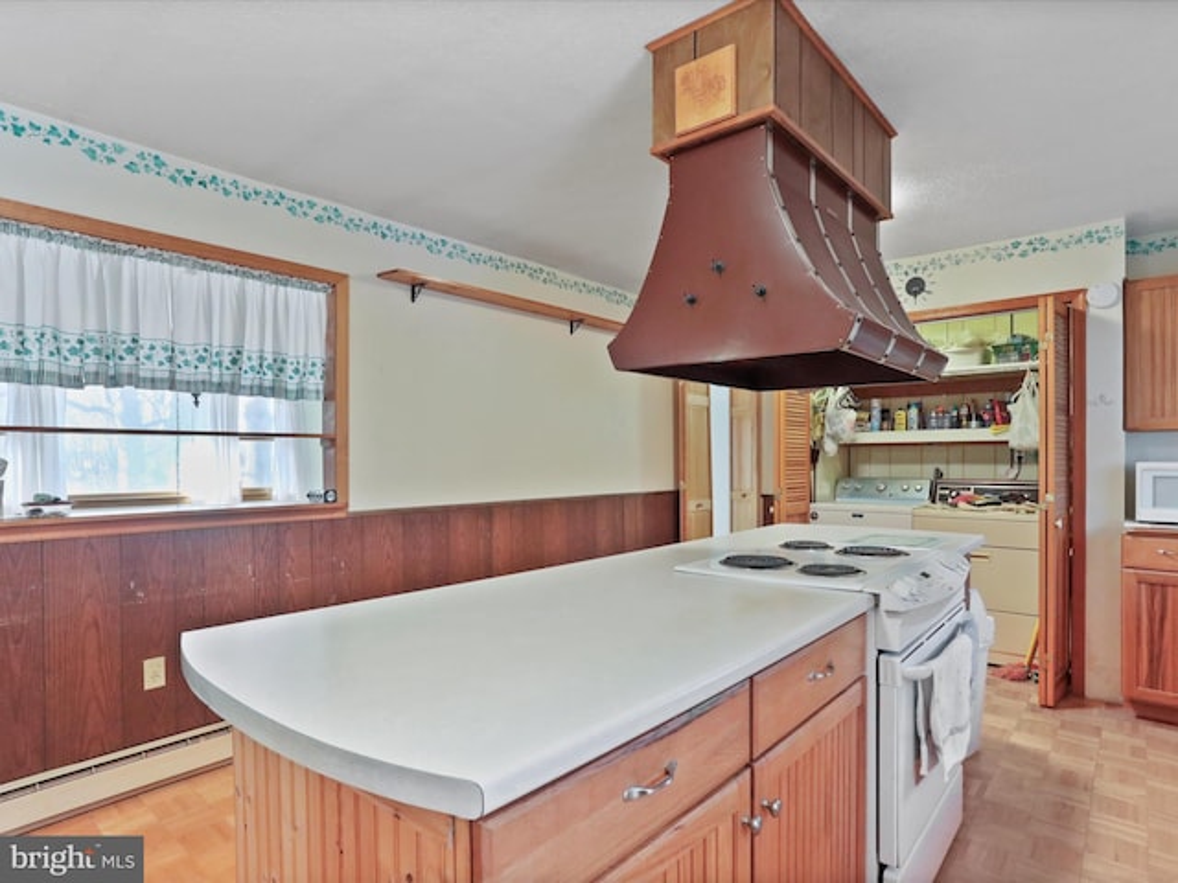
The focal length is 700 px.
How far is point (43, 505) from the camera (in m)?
2.254
